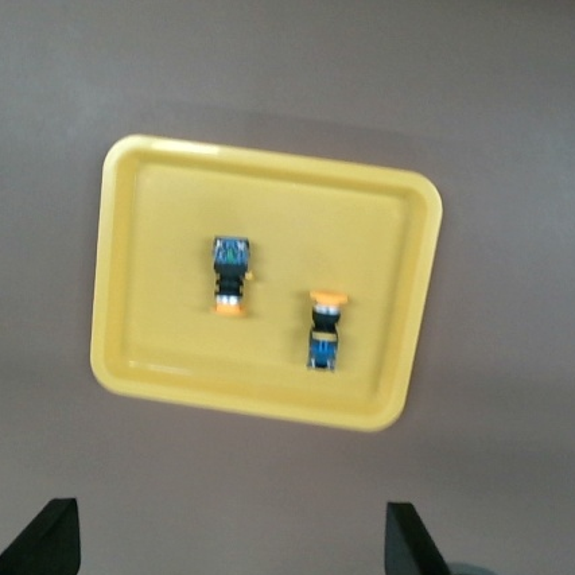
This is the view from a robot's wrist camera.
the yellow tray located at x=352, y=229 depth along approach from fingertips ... 38.6cm
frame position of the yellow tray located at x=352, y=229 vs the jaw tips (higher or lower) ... higher
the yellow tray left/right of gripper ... right
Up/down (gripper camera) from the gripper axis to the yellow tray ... up
